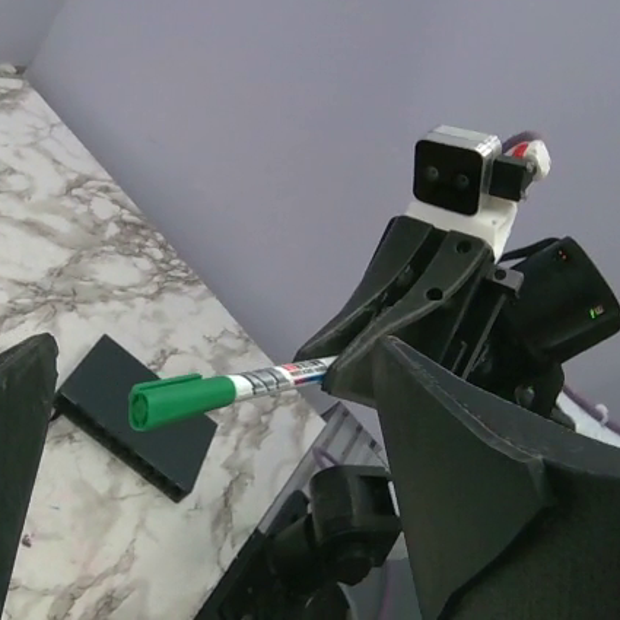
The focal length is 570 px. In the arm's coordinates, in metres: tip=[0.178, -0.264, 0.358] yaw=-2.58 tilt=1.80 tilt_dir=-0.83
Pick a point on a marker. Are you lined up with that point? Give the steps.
Marker: at (162, 401)
Spot straight below the gripper: (150, 413)
Gap right in the image ≈ 0.002 m
Gap up in the image ≈ 0.006 m
Image right, in the arm's axes = (cos(yaw), sin(yaw)) = (cos(-2.58), sin(-2.58)) = (-0.846, -0.533)
Image up, in the arm's axes = (-sin(yaw), cos(yaw)) = (0.533, -0.846)
Move = gap right · image right + gap up · image up = 0.002 · (-0.846, -0.533) + 0.006 · (0.533, -0.846) = (0.002, -0.006) m
Goal = tip + move = (0.178, -0.264) + (0.002, -0.006) = (0.180, -0.270) m
Length of the move = √(0.002² + (-0.006)²) = 0.006 m
Lined up (within 0.02 m)? 0.006 < 0.02, so yes
